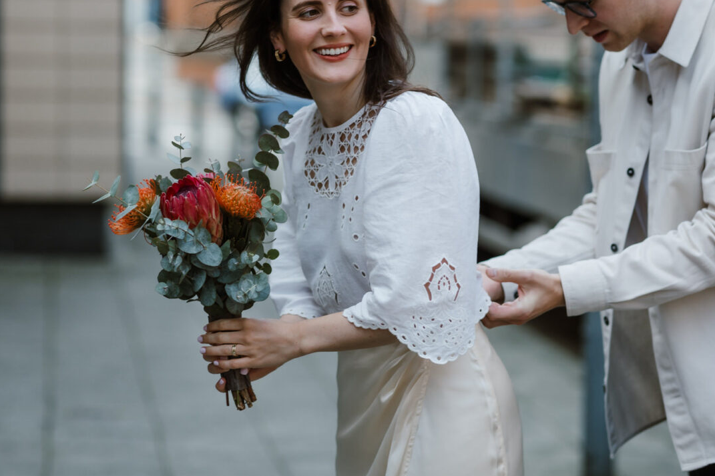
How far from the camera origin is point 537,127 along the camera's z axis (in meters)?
7.53

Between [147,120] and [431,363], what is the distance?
670 inches

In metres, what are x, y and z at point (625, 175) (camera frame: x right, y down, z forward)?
(0.60, -0.14, 2.50)

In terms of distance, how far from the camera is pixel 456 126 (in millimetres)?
2136

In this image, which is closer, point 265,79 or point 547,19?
point 265,79

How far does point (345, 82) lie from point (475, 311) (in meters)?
0.52

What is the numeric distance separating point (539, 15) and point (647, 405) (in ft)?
17.8

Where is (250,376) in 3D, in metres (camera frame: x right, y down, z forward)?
(-0.21, 0.27, 2.20)

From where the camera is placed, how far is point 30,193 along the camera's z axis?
9088 millimetres

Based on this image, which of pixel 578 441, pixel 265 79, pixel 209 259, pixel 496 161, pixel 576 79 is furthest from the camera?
pixel 496 161

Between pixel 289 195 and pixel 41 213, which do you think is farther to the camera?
pixel 41 213

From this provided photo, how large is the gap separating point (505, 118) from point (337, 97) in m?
6.10

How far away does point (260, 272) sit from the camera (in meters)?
2.08

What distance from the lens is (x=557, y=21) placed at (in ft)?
23.8

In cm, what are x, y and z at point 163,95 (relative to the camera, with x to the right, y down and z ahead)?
(-401, -294, 2290)

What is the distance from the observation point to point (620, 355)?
2.67 metres

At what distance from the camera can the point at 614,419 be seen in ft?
8.93

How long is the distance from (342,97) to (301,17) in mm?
180

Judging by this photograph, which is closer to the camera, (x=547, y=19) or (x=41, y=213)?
(x=547, y=19)

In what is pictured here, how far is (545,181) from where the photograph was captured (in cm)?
729

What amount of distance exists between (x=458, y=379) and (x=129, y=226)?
0.72 metres

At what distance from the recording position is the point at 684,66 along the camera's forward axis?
7.53 feet

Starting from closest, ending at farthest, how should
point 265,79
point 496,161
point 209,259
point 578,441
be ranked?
point 209,259
point 265,79
point 578,441
point 496,161
